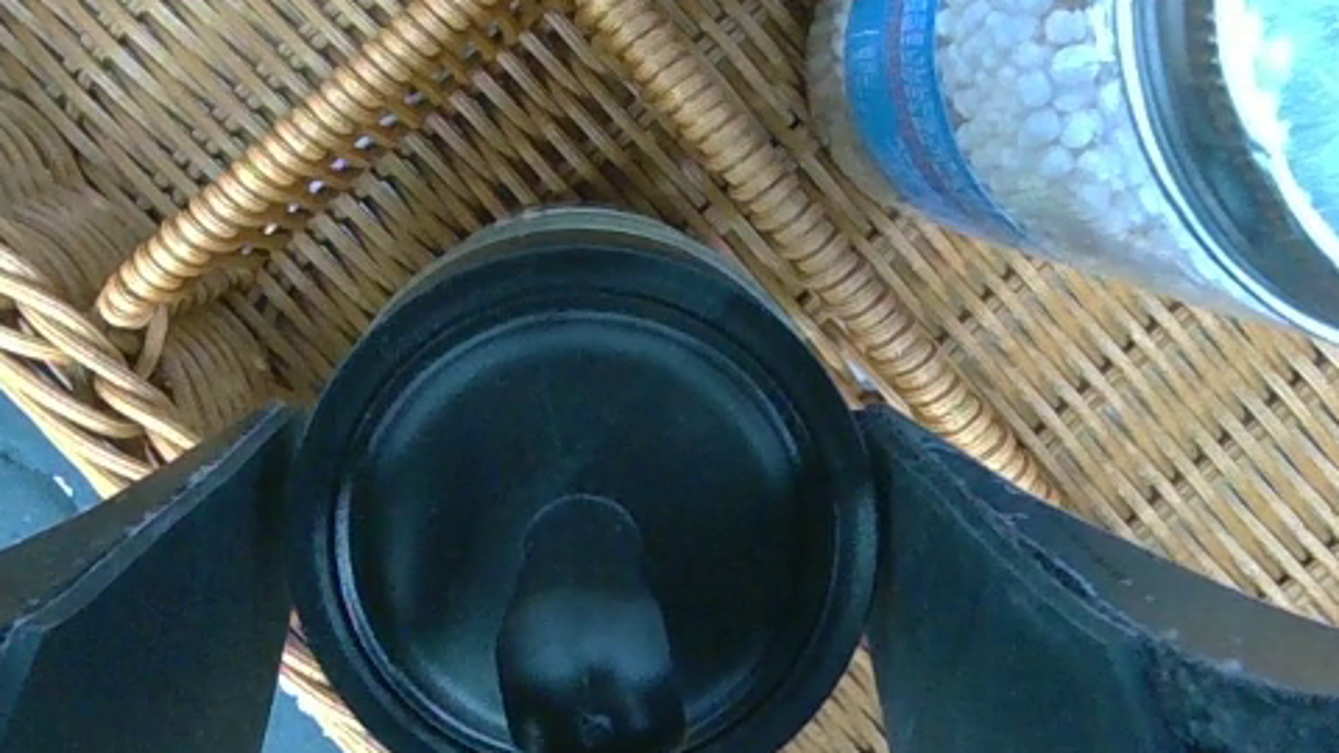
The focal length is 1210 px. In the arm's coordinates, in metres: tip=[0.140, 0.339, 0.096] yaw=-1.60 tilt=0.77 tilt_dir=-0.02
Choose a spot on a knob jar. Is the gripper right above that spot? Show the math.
Knob jar: pixel (696, 411)
Spot straight below the gripper: (571, 431)
Offset right in the picture: about 0.013 m
Offset up in the picture: about 0.009 m
Picture right, in the arm's axes = (cos(yaw), sin(yaw)) = (cos(-1.60), sin(-1.60)) = (-0.029, -1.000)
Picture up, in the arm's axes = (-sin(yaw), cos(yaw)) = (1.000, -0.029)
Move = offset right * picture right + offset up * picture up = 0.013 * (-0.029, -1.000) + 0.009 * (1.000, -0.029) = (0.009, -0.013) m
Goal = tip + move = (0.140, 0.339) + (0.009, -0.013) = (0.149, 0.326) m
Length of the move = sqrt(0.009^2 + (-0.013)^2) = 0.016 m
Lined up (within 0.02 m)? 0.016 < 0.02, so yes
